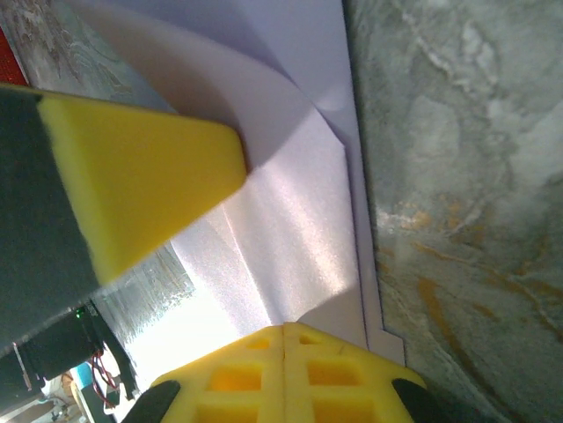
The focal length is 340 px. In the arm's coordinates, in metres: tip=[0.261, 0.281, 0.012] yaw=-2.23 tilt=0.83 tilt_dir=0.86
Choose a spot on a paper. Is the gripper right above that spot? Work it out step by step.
Paper: at (299, 203)
Going straight down, the gripper lands at: (292, 338)
Offset right in the image ≈ 0.005 m
Offset up in the image ≈ 0.042 m
Image right, in the arm's axes = (cos(yaw), sin(yaw)) = (cos(-2.23), sin(-2.23)) = (-0.612, -0.790)
Image up, in the arm's axes = (-sin(yaw), cos(yaw)) = (0.790, -0.612)
Move = offset right × image right + offset up × image up = 0.005 × (-0.612, -0.790) + 0.042 × (0.790, -0.612) = (0.030, -0.030) m
Target = tip + move = (0.261, 0.281) + (0.030, -0.030) = (0.291, 0.251) m
Distance to move = √(0.030² + (-0.030)²) = 0.042 m
Lined up (within 0.02 m)? 0.042 ≥ 0.02, so no
